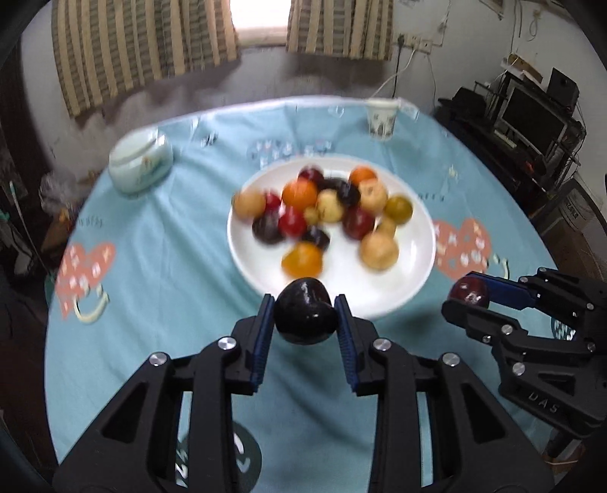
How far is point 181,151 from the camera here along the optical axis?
0.402 m

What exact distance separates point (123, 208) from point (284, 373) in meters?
0.371

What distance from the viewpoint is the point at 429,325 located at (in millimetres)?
224

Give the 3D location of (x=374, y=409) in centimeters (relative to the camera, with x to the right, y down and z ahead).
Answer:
(6.8, 16.2, 17.3)

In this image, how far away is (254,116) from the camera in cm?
49.6

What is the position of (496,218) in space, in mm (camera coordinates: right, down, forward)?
(355, -41, 319)

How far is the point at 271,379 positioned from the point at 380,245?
17.7 cm

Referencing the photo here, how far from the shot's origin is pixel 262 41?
702 mm

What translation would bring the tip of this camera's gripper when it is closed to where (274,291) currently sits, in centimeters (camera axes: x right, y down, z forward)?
(-2.8, 1.5, 9.4)

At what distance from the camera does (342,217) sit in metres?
0.281

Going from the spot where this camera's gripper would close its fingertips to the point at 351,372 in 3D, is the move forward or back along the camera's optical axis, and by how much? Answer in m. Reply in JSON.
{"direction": "back", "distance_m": 0.054}

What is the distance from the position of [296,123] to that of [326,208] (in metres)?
0.299

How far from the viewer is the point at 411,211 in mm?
282

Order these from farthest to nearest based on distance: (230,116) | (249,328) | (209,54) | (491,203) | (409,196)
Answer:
(209,54), (230,116), (491,203), (409,196), (249,328)

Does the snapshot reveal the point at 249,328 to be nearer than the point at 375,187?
Yes

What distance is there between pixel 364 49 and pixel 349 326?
41.38 inches

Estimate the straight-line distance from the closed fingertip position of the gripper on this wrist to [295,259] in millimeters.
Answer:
101

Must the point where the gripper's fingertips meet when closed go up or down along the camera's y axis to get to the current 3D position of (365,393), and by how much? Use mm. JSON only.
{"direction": "down", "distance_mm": 20}

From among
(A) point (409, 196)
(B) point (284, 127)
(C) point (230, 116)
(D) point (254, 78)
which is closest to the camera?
(A) point (409, 196)

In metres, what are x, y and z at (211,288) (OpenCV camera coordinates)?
(-0.104, 0.054, 0.246)

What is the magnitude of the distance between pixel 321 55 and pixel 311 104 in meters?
0.542

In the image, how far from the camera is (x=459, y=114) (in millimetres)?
861

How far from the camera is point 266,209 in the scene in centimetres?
28.2

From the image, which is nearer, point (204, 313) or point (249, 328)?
point (249, 328)

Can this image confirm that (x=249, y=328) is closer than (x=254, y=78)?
Yes

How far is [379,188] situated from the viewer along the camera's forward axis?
27.8 cm

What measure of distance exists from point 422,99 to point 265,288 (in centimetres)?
136.5
